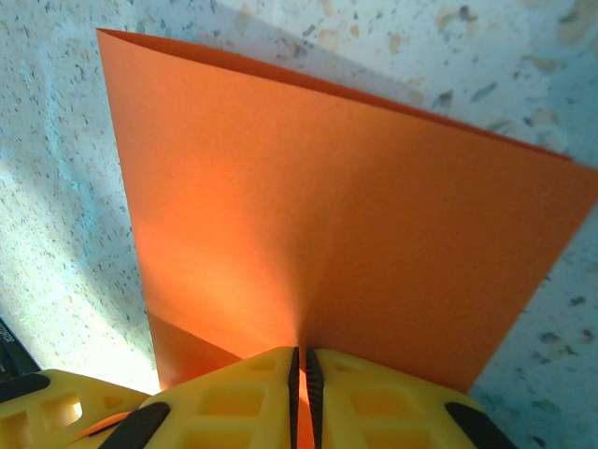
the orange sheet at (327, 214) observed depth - 3in.
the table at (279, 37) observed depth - 3in.
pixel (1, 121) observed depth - 7in.
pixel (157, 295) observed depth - 5in.
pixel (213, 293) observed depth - 4in.
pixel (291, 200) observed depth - 3in.
